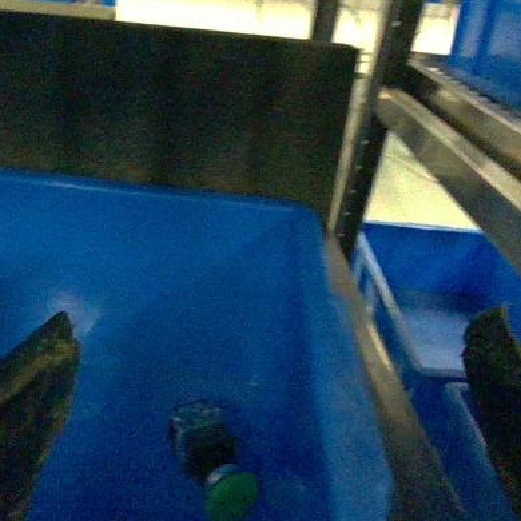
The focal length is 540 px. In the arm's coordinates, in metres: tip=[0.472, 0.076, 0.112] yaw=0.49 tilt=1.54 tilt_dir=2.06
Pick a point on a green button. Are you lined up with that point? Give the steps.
Green button: pixel (234, 493)
Where the gripper would land, going straight down: below the picture
Error right in the picture ≈ 0.015 m
Error up in the picture ≈ 0.107 m
Picture right, in the arm's axes = (cos(yaw), sin(yaw)) = (cos(0.49), sin(0.49)) = (0.882, 0.471)
Picture up, in the arm's axes = (-sin(yaw), cos(yaw)) = (-0.471, 0.882)
Move = error right * picture right + error up * picture up = 0.015 * (0.882, 0.471) + 0.107 * (-0.471, 0.882) = (-0.037, 0.101) m
Target = tip + move = (0.472, 0.076) + (-0.037, 0.101) = (0.435, 0.177) m
Length of the move = sqrt((-0.037)^2 + 0.101^2) = 0.108 m
Lined up (within 0.02 m)? 0.108 >= 0.02, so no
